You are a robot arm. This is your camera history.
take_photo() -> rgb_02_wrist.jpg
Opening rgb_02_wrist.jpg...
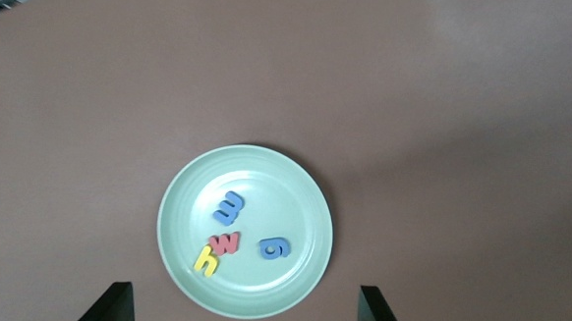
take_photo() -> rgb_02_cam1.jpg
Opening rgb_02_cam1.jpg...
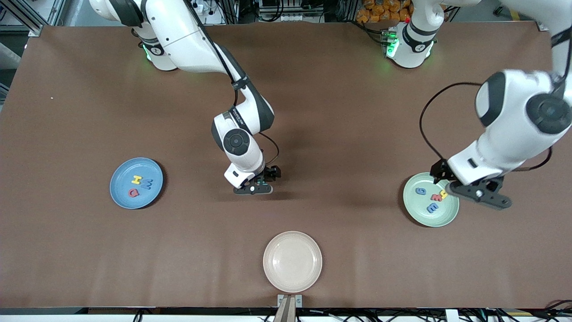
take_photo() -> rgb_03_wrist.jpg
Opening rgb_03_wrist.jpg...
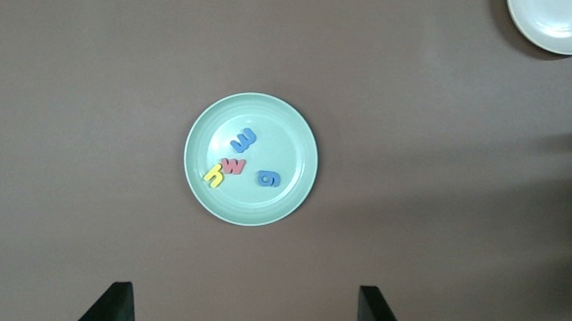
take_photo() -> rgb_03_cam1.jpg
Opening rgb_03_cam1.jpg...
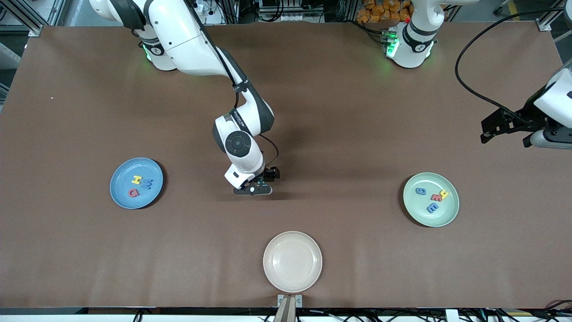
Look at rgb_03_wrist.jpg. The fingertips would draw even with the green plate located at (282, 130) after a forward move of 0.43 m.
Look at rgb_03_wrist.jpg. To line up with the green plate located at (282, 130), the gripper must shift right.
